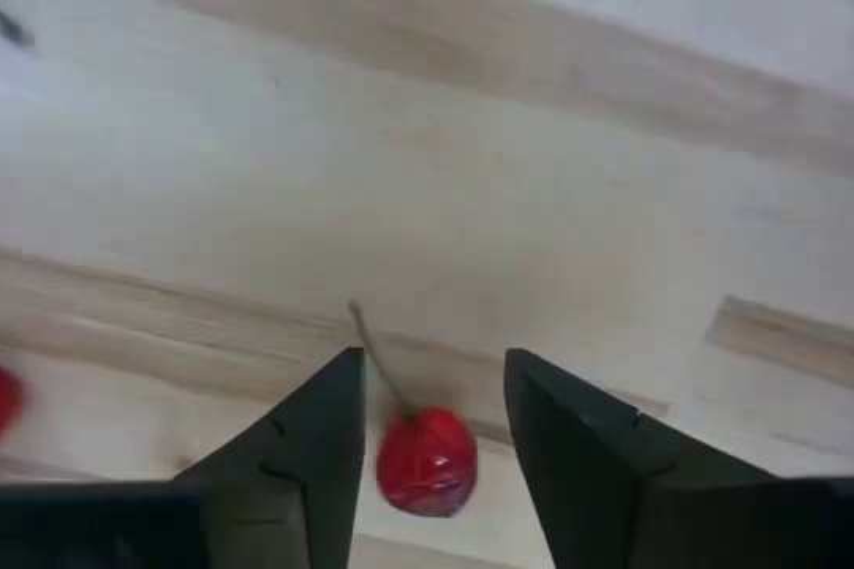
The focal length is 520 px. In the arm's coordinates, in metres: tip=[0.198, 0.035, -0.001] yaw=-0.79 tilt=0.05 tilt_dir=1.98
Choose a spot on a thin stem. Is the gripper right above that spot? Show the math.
Thin stem: at (410, 410)
Spot straight below the gripper: (449, 349)
Error right in the image: about -0.009 m
Error up in the image: about -0.016 m
Image right, in the arm's axes = (cos(yaw), sin(yaw)) = (cos(-0.79), sin(-0.79)) = (0.704, -0.710)
Image up, in the arm's axes = (-sin(yaw), cos(yaw)) = (0.710, 0.704)
Move = error right * image right + error up * image up = -0.009 * (0.704, -0.710) + (-0.016) * (0.710, 0.704) = (-0.018, -0.005) m
Goal = tip + move = (0.198, 0.035) + (-0.018, -0.005) = (0.180, 0.030) m
Length of the move = sqrt((-0.018)^2 + (-0.005)^2) = 0.019 m
Lined up (within 0.02 m)? 0.019 < 0.02, so yes
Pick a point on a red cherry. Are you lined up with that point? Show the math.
Red cherry: at (427, 459)
Spot straight below the gripper: (449, 349)
Error right in the image: about -0.004 m
Error up in the image: about -0.017 m
Image right, in the arm's axes = (cos(yaw), sin(yaw)) = (cos(-0.79), sin(-0.79)) = (0.704, -0.710)
Image up, in the arm's axes = (-sin(yaw), cos(yaw)) = (0.710, 0.704)
Move = error right * image right + error up * image up = -0.004 * (0.704, -0.710) + (-0.017) * (0.710, 0.704) = (-0.015, -0.009) m
Goal = tip + move = (0.198, 0.035) + (-0.015, -0.009) = (0.183, 0.026) m
Length of the move = sqrt((-0.015)^2 + (-0.009)^2) = 0.017 m
Lined up (within 0.02 m)? 0.017 < 0.02, so yes
